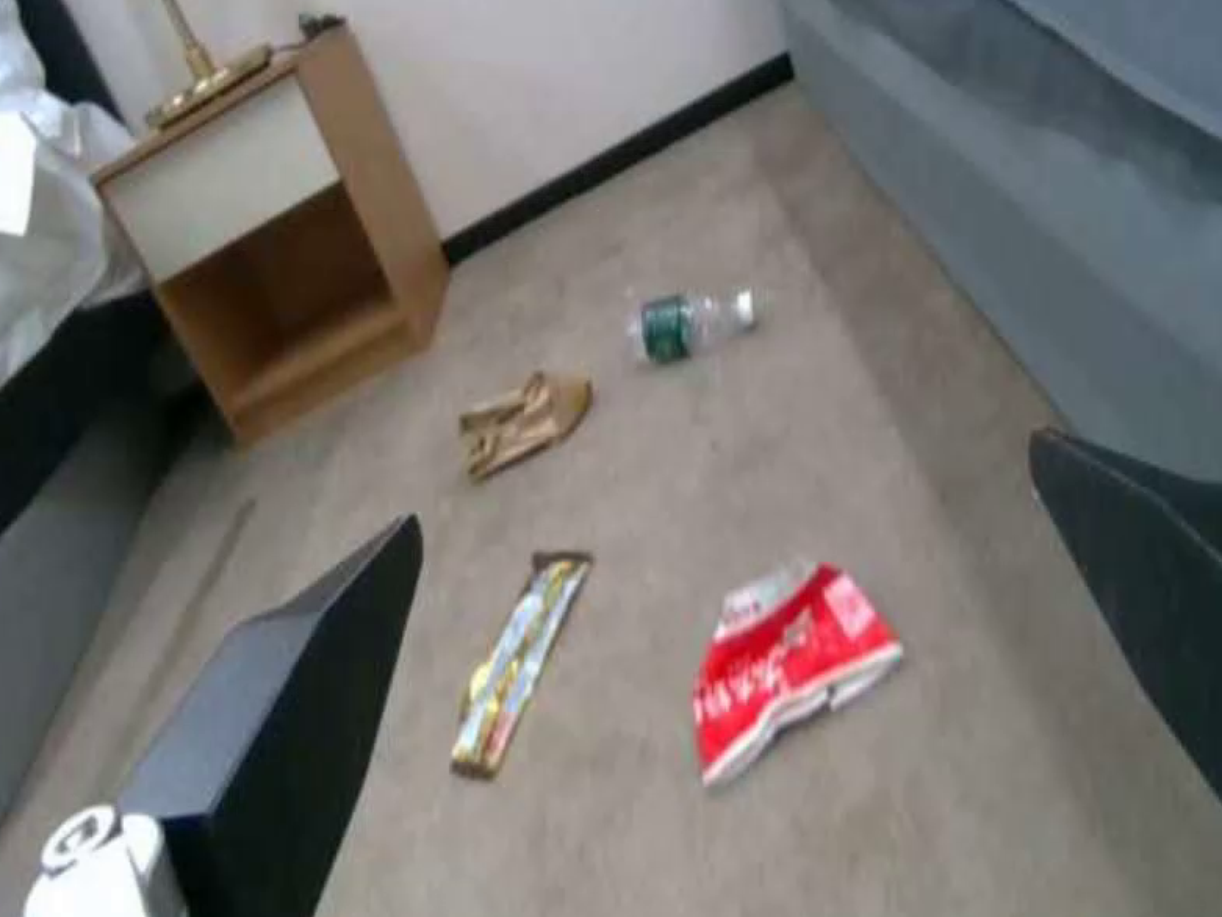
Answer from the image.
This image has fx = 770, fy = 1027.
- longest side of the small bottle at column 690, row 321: 0.167 meters
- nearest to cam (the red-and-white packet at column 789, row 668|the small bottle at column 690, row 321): the red-and-white packet
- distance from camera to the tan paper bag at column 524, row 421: 0.990 meters
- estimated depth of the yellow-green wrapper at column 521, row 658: 0.732 meters
